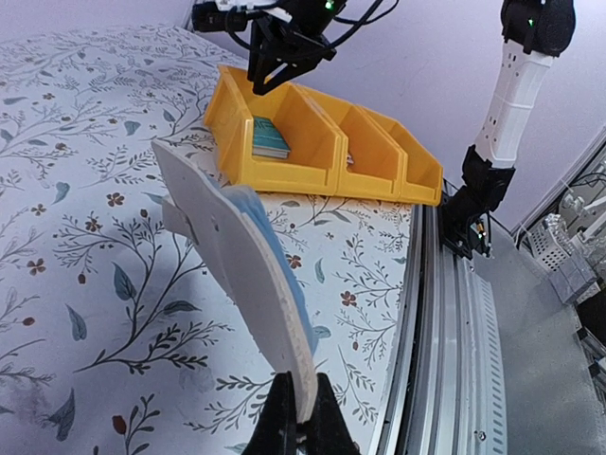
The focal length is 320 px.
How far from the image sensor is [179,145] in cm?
33.8

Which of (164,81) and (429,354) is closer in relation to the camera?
(429,354)

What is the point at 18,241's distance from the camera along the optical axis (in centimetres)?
17.1

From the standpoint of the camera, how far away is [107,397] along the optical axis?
143 mm

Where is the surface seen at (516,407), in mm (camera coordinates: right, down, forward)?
(257, 218, 280)

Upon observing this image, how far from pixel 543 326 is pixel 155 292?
0.623 metres

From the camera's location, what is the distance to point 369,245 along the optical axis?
0.371 m

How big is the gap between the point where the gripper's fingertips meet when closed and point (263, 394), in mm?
118

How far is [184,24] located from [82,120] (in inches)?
23.87

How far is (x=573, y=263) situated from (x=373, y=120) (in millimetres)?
648

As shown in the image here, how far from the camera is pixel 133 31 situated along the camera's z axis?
1.771 ft

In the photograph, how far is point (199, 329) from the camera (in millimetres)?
205

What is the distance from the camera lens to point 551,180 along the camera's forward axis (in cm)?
61.6

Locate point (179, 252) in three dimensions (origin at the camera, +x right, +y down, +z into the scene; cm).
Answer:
(-9.5, 2.3, 24.1)

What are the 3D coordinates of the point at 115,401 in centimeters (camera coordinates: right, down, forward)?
(-10.5, 10.1, 14.4)

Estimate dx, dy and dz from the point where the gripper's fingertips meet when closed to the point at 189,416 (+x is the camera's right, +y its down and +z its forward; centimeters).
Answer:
(-6.5, 6.2, 6.6)

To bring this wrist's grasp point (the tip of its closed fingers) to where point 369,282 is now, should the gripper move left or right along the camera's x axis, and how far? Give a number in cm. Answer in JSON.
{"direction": "right", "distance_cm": 7.2}

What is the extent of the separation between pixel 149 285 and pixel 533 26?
499 mm

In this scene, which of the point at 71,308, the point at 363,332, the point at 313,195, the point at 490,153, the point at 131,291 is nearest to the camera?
the point at 71,308

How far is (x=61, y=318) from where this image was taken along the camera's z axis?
0.518ft

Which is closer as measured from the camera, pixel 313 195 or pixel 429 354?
pixel 429 354

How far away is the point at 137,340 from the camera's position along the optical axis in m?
0.177

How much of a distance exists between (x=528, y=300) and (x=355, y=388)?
18.80 inches

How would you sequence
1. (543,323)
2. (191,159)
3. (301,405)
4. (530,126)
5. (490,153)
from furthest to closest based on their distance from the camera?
1. (530,126)
2. (543,323)
3. (490,153)
4. (191,159)
5. (301,405)

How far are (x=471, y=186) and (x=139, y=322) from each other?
0.506m

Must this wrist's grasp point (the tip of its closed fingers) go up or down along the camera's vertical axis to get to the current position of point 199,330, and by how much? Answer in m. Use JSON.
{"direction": "down", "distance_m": 0.021}
